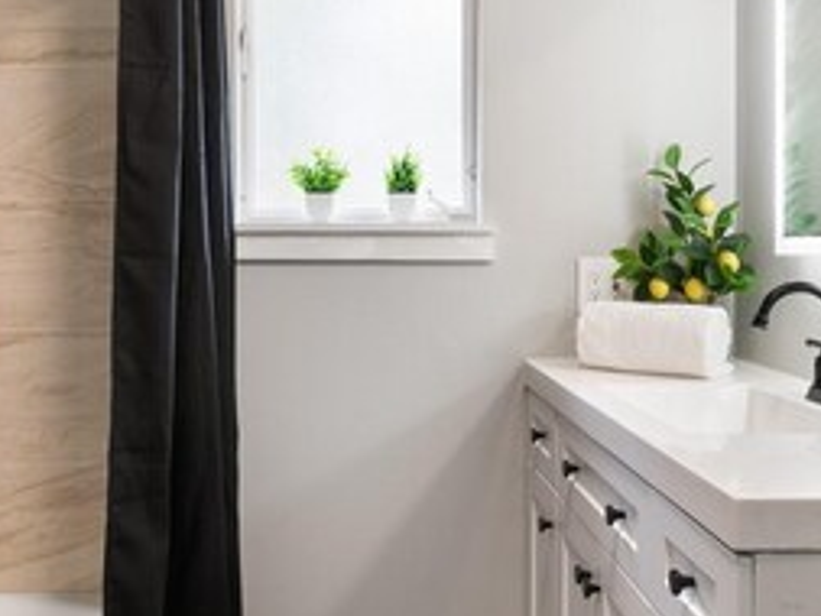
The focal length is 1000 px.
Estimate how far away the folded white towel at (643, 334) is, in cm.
206.8
